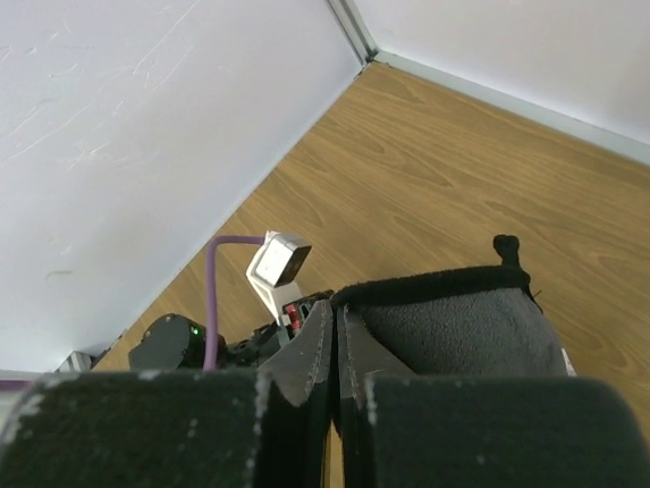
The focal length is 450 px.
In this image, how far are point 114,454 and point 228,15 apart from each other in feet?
2.244

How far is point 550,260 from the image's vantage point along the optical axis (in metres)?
0.452

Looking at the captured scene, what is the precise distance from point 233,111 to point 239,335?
1.135ft

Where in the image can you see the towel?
(458,326)

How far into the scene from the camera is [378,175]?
618 millimetres

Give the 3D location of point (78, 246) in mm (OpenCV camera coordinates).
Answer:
(-373, 4, 671)

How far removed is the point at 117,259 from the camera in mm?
717

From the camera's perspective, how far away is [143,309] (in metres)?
0.799

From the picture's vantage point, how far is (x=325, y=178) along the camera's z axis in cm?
66.5

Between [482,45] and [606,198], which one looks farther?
[482,45]

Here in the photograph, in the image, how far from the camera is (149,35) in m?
0.575

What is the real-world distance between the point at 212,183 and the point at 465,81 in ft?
1.402

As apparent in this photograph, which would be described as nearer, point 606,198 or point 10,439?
point 10,439

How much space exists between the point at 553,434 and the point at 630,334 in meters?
0.445

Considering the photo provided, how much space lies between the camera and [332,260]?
0.588m

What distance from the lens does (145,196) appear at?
2.261 feet

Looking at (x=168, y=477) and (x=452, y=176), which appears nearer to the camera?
(x=168, y=477)

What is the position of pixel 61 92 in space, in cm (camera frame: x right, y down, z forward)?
(-32.9, -18.9, 55.3)
